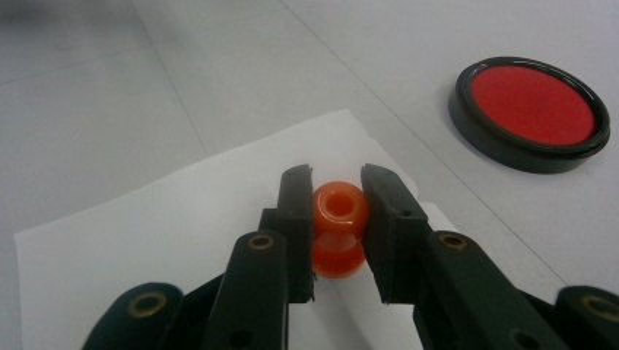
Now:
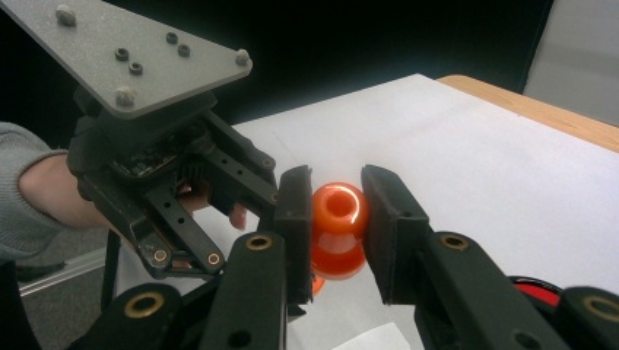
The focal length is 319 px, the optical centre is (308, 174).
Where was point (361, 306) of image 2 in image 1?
[306, 95]
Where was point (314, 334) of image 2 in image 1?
[241, 123]
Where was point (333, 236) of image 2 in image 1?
moved
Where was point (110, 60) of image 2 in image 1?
out of view
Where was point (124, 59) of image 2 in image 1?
out of view
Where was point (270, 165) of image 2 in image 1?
out of view
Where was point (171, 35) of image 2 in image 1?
out of view
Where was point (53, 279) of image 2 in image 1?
out of view
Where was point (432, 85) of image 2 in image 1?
out of view
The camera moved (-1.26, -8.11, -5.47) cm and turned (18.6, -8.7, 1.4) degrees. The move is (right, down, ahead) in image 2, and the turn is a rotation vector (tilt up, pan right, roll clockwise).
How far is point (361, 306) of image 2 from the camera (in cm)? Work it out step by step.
Match in image 1: (306, 95)
Lens distortion: small
Corrected for the turn = (306, 95) rotated by (-18.6, 8.7, -1.4) degrees = (354, 200)
Disparity in y = 200 - 306 = -106 px
Pixels from centre = 200 - 174 = 26 px
Depth = (focal length · move down - pixels from centre · move ahead) / disparity = (319 · (-8.11) - 26 · (-5.47)) / (-106) = (-2587.09 - (-142.22)) / (-106) = -2444.87 / (-106) = 23.1 cm
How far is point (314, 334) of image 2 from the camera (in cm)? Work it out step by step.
Match in image 1: (241, 123)
Lens distortion: small
Corrected for the turn = (241, 123) rotated by (-18.6, 8.7, -1.4) degrees = (291, 229)
Disparity in y = 229 - 334 = -105 px
Pixels from centre = 229 - 174 = 55 px
Depth = (focal length · move down - pixels from centre · move ahead) / disparity = (319 · (-8.11) - 55 · (-5.47)) / (-105) = (-2587.09 - (-300.85)) / (-105) = -2286.24 / (-105) = 21.8 cm
